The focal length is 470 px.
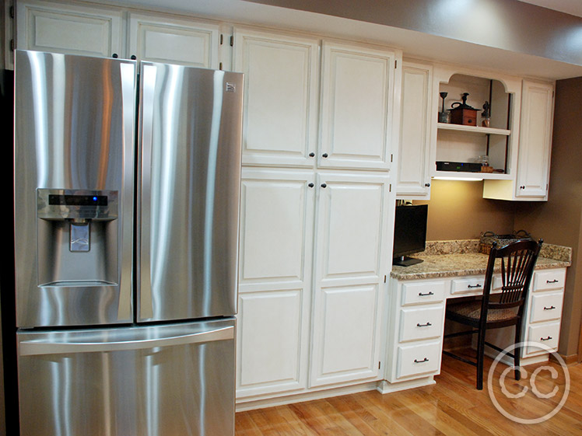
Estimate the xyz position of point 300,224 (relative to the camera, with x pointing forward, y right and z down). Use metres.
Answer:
(2.62, 0.05, 0.03)

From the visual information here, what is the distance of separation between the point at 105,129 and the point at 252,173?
894 mm

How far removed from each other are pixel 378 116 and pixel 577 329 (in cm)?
234

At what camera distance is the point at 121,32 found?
2188mm

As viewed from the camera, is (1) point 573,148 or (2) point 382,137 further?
(1) point 573,148

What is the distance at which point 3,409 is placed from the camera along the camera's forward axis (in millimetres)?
1858

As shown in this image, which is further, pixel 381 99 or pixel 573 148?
pixel 573 148

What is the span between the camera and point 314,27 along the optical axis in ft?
8.09

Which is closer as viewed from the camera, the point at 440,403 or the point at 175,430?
the point at 175,430

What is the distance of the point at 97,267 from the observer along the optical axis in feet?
5.88

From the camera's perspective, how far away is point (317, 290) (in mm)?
2695

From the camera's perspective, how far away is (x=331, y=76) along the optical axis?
8.55 ft

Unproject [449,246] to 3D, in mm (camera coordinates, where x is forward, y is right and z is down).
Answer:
(3637, 1230, 224)

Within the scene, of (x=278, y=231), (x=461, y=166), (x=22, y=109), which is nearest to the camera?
(x=22, y=109)

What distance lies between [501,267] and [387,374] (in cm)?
101

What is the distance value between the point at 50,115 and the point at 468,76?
298 cm

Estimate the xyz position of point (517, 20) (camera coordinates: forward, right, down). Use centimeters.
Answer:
(286, 138, -121)

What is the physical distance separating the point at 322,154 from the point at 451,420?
1688mm

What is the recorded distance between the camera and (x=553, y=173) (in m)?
3.62

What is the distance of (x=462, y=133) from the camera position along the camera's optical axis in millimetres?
3545

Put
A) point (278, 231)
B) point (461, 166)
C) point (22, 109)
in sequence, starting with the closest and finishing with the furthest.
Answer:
point (22, 109) < point (278, 231) < point (461, 166)

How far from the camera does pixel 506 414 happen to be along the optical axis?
9.04 feet

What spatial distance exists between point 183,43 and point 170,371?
5.00ft
